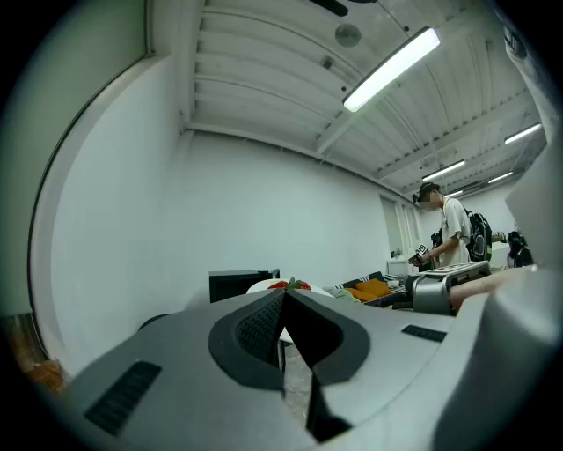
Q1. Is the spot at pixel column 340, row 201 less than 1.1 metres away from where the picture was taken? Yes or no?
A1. no

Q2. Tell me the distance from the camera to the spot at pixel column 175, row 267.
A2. around 1.03 metres

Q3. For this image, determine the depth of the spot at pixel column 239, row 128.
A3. around 1.46 metres

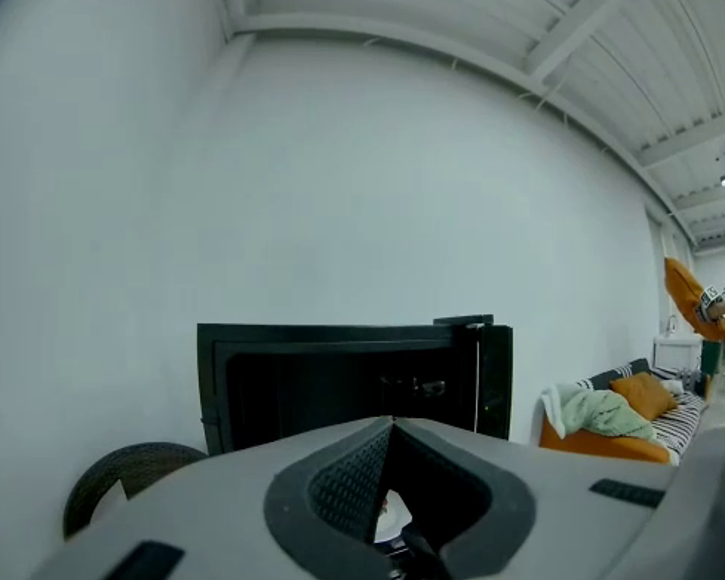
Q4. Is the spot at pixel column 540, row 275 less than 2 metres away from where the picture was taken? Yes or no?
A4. yes

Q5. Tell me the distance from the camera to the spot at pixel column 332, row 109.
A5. around 0.90 metres

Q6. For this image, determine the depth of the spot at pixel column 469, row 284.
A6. around 0.89 metres

